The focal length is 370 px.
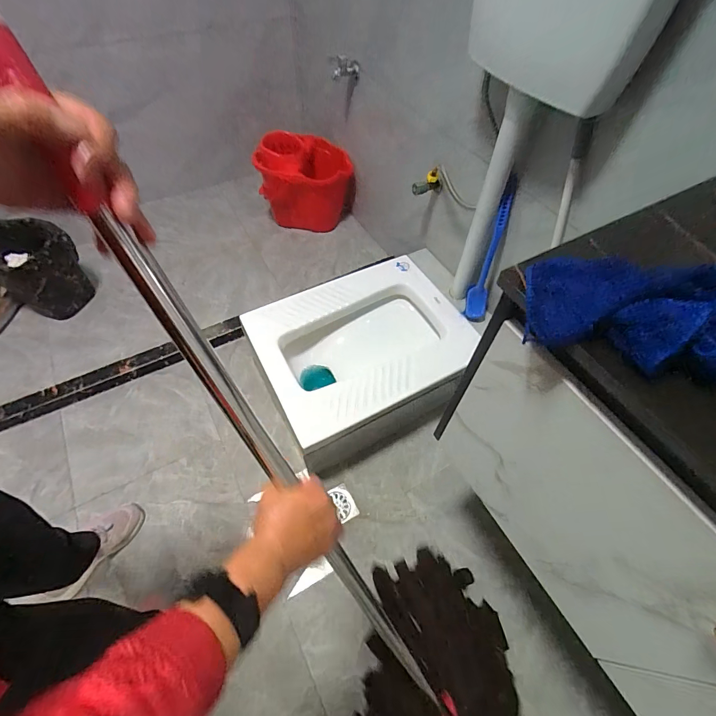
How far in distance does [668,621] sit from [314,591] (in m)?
0.767

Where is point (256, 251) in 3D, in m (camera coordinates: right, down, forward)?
(-0.429, -0.452, 1.569)

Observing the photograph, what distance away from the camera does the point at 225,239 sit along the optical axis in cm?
155.9

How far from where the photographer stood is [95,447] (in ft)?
3.573

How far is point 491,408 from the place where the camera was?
508 mm

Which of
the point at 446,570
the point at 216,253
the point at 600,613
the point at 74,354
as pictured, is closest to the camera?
the point at 600,613

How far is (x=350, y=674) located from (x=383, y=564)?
0.230 metres

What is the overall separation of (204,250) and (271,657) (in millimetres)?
1414

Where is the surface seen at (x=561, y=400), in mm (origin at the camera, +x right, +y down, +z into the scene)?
(210, 44, 382)

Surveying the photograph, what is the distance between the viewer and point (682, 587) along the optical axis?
342 millimetres

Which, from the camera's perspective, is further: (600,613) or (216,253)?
(216,253)

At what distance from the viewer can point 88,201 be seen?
26.1 cm

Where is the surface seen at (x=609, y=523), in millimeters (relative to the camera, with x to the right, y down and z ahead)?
(262, 173, 387)

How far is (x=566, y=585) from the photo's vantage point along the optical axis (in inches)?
20.44

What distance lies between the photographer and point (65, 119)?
0.796 feet

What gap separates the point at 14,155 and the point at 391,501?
1017 mm

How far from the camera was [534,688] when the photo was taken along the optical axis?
32.41 inches

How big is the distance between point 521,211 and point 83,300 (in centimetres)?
156.1

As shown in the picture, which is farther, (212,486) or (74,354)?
(74,354)

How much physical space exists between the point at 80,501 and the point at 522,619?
1181 millimetres

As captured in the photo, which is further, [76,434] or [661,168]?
[76,434]

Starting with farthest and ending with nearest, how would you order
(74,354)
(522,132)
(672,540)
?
(74,354), (522,132), (672,540)

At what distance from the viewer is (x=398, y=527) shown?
1.010 meters
